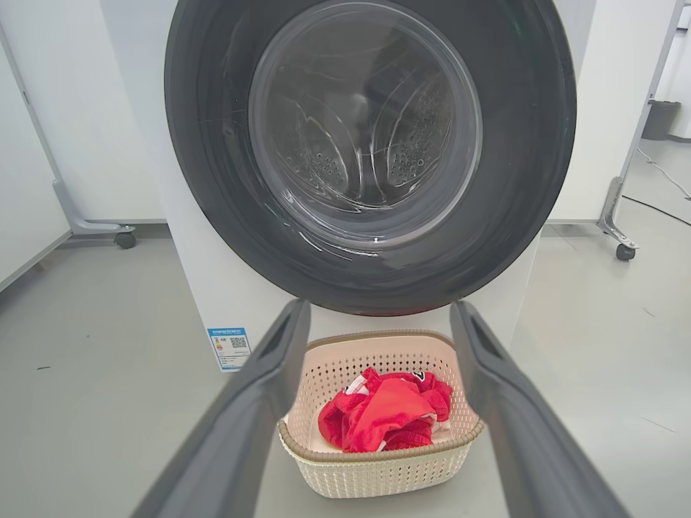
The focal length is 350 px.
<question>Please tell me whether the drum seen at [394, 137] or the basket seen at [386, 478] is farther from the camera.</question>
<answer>The drum</answer>
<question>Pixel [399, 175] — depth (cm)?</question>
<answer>Around 53.9 centimeters</answer>
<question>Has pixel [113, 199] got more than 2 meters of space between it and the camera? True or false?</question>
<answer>False</answer>
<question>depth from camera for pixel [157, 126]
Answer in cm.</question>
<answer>Around 47.2 centimeters</answer>
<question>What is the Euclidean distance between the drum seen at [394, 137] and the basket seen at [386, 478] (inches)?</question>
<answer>Around 17.9 inches</answer>
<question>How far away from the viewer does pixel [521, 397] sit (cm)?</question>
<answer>Around 6.0 centimeters</answer>
